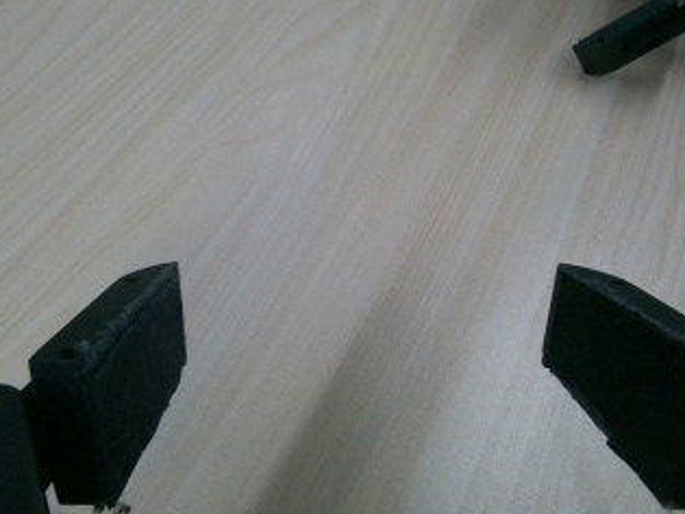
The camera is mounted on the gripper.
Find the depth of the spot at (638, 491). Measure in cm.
16 cm
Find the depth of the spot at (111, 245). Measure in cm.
18 cm
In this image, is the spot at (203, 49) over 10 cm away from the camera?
Yes
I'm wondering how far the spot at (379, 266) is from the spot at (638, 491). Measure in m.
0.12 m
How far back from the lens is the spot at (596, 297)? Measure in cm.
8 cm
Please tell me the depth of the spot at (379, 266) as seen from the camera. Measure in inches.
7 in
